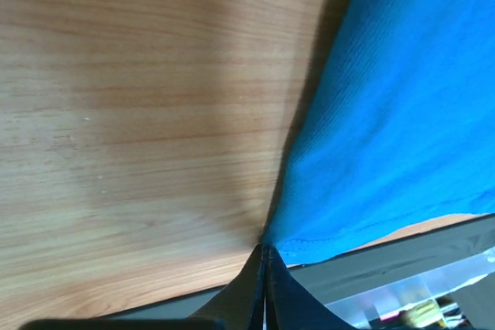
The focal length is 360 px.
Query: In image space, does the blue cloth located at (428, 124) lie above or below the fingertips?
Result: above
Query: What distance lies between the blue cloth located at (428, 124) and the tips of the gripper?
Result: 79mm
